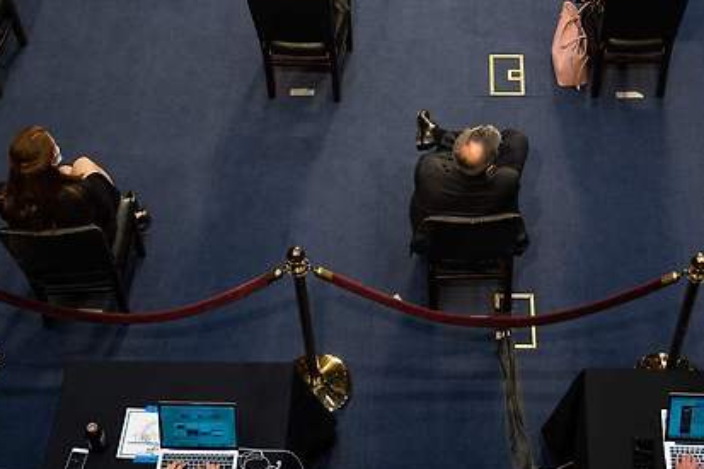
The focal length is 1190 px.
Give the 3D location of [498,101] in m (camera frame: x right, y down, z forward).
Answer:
(0.88, -0.80, 7.14)

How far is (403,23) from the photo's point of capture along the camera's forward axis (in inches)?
300

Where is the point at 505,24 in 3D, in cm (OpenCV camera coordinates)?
(98, -134, 756)

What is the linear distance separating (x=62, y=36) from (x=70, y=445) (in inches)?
138

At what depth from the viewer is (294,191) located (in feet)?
22.3

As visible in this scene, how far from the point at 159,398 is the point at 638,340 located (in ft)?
8.14

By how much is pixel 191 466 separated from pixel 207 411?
269mm

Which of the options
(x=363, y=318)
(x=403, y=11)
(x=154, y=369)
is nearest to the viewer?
(x=154, y=369)

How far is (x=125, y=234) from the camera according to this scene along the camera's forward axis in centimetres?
620

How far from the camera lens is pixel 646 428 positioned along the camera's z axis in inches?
194

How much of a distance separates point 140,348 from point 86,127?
1.65m

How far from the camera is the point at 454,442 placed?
576 cm

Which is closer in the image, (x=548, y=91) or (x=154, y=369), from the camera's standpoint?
(x=154, y=369)

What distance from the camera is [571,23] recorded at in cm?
714

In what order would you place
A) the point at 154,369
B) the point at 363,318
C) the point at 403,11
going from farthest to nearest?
the point at 403,11
the point at 363,318
the point at 154,369

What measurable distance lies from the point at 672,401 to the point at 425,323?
177 centimetres

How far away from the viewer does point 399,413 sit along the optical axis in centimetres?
589

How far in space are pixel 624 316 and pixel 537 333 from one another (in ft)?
1.56

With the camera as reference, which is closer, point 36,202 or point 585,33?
point 36,202

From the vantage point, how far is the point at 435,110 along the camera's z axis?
7129mm

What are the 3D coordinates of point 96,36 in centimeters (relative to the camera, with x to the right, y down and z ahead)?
(-163, -127, 774)

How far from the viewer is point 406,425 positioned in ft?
19.2

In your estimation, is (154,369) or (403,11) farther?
(403,11)
